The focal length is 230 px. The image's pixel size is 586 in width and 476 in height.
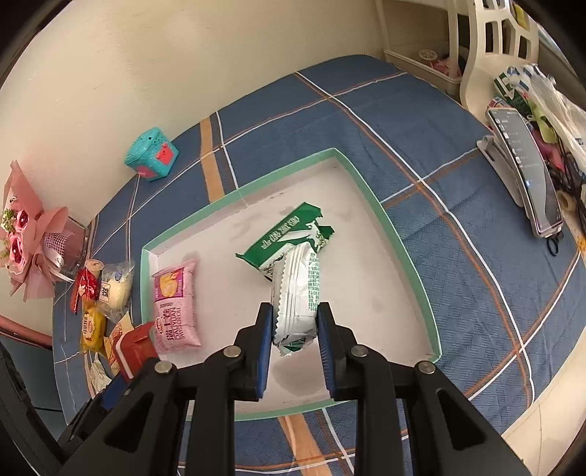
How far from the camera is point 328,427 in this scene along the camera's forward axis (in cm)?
15.3

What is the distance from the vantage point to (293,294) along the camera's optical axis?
0.382 feet

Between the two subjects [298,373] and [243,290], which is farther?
[243,290]

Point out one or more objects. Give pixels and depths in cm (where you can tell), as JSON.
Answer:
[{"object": "white chair", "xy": [491, 48]}, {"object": "pink pack", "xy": [176, 304], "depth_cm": 21.3}, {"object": "dark green pack", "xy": [289, 234], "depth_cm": 18.7}, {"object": "tray", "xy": [410, 264], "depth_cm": 16.1}, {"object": "stand", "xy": [501, 170]}]

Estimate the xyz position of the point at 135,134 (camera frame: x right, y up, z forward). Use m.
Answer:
(-0.364, 0.270, 0.373)

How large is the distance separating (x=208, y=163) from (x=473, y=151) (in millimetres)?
401

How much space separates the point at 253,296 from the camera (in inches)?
8.82

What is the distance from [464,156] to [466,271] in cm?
15.6

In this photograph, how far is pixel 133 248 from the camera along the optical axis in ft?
1.077

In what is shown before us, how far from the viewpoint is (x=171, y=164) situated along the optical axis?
0.383 metres

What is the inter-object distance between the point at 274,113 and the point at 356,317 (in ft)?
1.129

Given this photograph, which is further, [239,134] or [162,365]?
[239,134]

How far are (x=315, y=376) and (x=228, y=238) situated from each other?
0.592 feet

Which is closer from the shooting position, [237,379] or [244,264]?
[237,379]

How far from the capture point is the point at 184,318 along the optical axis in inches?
8.27

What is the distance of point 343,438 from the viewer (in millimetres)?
144

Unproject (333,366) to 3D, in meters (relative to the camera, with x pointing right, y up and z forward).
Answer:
(0.015, -0.042, 0.072)

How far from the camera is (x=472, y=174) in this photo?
0.638 feet
